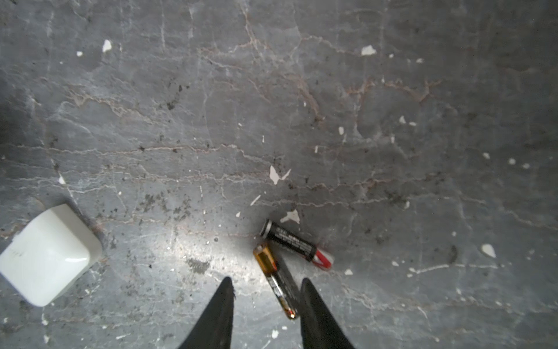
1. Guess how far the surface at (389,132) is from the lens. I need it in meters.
about 0.104 meters
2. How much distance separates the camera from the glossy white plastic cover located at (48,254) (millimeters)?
about 108 millimeters
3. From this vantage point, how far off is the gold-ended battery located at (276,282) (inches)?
about 4.4 inches
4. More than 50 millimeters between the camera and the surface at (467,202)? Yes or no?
yes
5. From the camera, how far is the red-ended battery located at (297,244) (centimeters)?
about 10.8 centimeters
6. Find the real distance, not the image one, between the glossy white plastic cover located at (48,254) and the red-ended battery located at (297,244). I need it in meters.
about 0.139 meters
